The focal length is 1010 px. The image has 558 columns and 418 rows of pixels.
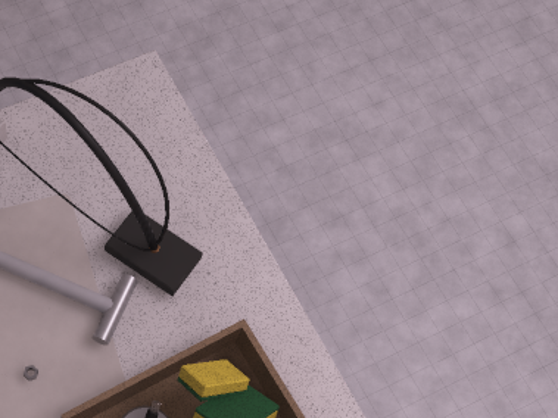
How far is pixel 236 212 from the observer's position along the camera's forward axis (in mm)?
1621

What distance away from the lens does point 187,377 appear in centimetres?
137.1

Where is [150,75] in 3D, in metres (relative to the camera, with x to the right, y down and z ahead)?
(-0.216, -0.225, 1.699)

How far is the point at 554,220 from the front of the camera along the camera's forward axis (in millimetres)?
2526

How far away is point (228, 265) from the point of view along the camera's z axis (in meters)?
1.579

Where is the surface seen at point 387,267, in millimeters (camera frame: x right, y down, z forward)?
(251, 136, 2392)

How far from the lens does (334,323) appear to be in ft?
7.573

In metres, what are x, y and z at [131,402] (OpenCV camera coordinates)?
(-0.214, 0.284, 1.452)

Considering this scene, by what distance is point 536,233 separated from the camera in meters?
2.502

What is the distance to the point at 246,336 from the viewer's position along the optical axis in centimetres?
145.8

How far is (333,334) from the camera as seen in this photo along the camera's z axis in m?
2.295

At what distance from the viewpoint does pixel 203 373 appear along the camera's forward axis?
137.9 cm
